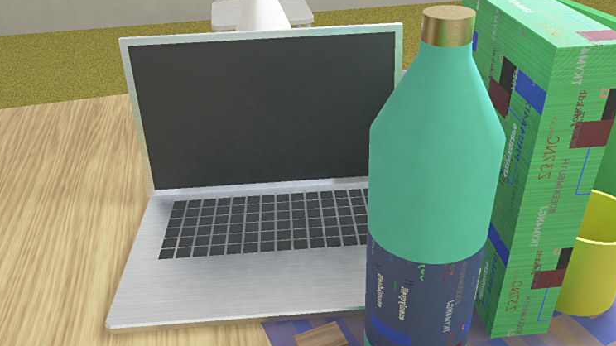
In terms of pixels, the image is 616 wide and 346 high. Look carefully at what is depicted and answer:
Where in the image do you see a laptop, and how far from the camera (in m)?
(252, 174), 0.674 m

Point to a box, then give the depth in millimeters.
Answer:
(549, 143), 363 millimeters

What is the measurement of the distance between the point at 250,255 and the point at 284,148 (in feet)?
0.516

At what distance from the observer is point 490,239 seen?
457 mm

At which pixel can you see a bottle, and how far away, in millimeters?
(429, 208), 318 millimeters

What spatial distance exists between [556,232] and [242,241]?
1.101ft

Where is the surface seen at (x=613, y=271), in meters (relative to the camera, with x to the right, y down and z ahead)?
(0.282, 0.090, 0.462)

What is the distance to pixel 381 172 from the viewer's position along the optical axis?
12.97 inches

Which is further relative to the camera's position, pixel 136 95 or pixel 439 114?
pixel 136 95

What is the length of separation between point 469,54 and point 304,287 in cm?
31.1

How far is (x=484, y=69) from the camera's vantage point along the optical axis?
44.3 cm

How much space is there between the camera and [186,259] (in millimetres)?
571

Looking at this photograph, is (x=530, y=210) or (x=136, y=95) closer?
(x=530, y=210)

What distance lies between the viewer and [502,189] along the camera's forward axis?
0.422 meters

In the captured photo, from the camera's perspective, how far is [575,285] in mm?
476

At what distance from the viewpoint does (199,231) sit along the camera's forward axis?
61.1 cm

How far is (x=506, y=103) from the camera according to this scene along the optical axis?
40.4cm

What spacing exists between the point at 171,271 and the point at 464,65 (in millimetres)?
391

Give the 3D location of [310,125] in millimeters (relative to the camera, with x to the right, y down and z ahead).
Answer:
(3, -61, 651)

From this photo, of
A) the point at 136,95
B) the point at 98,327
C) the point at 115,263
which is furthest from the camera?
the point at 136,95
